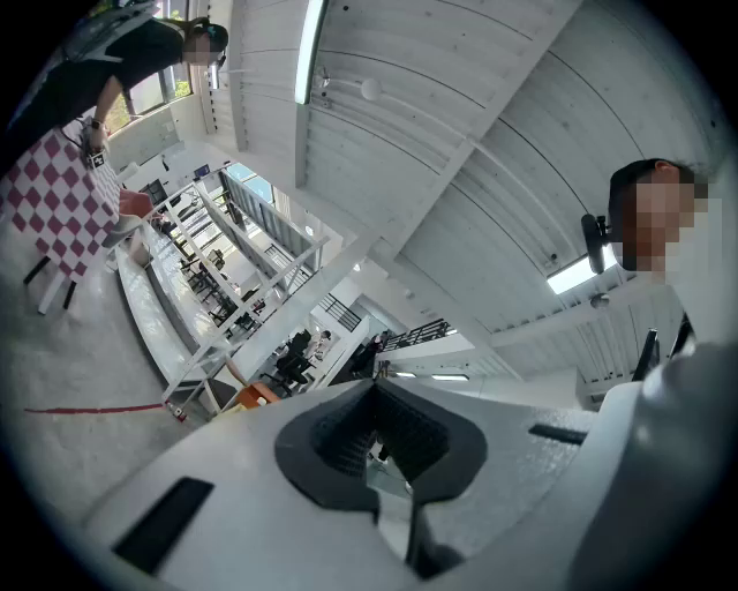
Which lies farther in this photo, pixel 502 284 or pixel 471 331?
pixel 471 331

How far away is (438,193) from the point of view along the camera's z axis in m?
1.513

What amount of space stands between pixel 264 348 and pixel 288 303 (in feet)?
1.823

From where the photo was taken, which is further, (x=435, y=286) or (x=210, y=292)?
(x=210, y=292)

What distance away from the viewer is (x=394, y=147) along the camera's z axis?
157.1 cm

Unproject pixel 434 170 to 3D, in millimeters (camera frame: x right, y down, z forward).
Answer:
(662, -1291, 1549)

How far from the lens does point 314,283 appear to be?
2.042 metres

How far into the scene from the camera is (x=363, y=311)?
9.013 meters

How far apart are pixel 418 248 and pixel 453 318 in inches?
48.25

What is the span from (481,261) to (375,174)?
5.658ft

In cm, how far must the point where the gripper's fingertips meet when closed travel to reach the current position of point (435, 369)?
581.9

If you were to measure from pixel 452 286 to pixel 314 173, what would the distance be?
2870mm

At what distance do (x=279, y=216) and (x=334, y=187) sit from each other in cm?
116.7

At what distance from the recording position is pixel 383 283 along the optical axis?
8.677m

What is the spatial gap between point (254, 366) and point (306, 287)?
1046 mm

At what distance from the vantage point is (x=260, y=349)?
61.86 inches

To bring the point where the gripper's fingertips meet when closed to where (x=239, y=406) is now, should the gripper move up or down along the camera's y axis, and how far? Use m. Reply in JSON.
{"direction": "down", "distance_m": 0.486}

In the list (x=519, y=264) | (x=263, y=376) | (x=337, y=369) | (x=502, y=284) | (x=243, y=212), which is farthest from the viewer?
(x=337, y=369)

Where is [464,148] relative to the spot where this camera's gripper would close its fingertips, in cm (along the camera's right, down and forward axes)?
(76.6, -125.9, 98.4)

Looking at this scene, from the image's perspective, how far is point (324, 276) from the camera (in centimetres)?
212.4

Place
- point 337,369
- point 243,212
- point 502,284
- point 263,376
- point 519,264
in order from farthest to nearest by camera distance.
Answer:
point 337,369 > point 263,376 > point 243,212 > point 502,284 > point 519,264

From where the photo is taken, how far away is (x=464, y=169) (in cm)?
136.0

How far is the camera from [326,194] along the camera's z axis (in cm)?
264.8

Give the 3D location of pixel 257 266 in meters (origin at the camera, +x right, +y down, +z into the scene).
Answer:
(-1.505, -0.351, 2.045)

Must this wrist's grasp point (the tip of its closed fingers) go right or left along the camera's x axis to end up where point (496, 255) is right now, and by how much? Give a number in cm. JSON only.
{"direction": "right", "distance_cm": 146.6}

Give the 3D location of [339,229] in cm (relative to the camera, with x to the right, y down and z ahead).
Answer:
(-50.9, -101.8, 266.1)

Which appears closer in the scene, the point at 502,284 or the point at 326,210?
the point at 502,284
